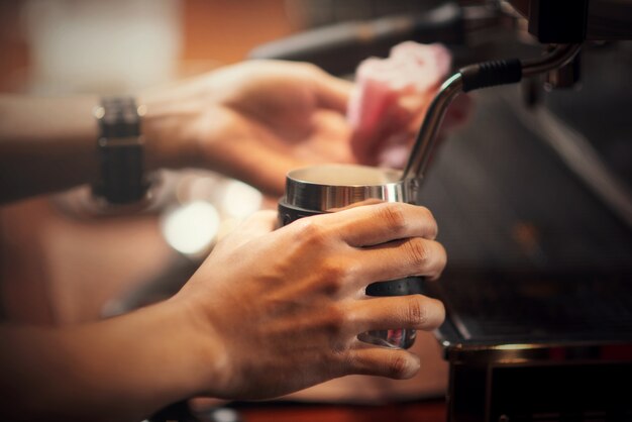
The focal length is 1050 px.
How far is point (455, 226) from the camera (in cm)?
99.3
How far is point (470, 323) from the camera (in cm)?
72.1
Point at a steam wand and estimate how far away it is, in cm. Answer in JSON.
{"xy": [472, 83], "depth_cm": 67.9}
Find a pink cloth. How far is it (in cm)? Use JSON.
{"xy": [394, 100], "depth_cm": 88.1}
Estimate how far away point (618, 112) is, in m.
1.063
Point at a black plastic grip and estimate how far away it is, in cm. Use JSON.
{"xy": [491, 74], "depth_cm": 67.9}
